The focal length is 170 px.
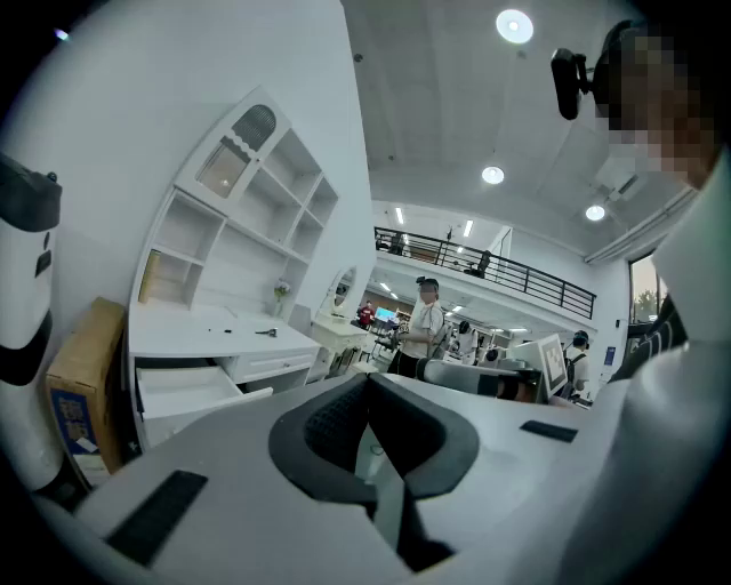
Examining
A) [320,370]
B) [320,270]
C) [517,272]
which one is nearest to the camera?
[320,370]

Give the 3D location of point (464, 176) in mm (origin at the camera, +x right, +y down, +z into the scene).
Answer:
(2935, -3406, 4173)

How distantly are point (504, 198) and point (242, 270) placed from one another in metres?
6.23

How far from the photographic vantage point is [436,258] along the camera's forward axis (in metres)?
4.72

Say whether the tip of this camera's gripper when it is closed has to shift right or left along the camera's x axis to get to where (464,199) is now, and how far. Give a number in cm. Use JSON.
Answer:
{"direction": "right", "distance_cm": 292.1}

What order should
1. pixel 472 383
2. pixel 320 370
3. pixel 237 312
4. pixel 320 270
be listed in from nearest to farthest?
pixel 472 383 → pixel 237 312 → pixel 320 370 → pixel 320 270

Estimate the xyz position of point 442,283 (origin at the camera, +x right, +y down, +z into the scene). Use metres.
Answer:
(2.154, -0.197, 4.587)

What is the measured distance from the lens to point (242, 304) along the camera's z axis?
1.15m

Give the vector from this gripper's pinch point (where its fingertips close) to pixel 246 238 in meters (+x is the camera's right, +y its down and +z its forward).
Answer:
(-0.831, -0.419, 0.921)

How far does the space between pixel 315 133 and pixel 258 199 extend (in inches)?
32.63

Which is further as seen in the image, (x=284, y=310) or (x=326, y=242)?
(x=326, y=242)

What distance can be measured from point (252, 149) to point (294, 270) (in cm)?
93.5

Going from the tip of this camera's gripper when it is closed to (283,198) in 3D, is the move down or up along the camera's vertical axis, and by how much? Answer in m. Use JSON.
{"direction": "up", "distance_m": 0.694}

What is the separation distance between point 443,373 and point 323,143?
192.0 centimetres

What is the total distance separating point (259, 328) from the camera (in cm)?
95.3

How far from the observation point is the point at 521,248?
4190 mm

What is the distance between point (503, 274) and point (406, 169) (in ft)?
14.23

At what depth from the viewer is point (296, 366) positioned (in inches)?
38.56

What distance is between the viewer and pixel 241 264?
1059 millimetres

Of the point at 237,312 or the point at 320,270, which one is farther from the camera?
the point at 320,270

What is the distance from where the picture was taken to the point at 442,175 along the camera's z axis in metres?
4.41

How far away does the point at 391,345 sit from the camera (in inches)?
165.29

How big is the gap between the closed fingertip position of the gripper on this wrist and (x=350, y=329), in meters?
2.25

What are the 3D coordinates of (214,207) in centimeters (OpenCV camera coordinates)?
(-70.1, -38.8, 60.3)

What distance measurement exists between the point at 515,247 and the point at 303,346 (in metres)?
6.23

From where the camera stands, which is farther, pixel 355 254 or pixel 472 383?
pixel 355 254

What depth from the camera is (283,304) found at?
4.425 ft
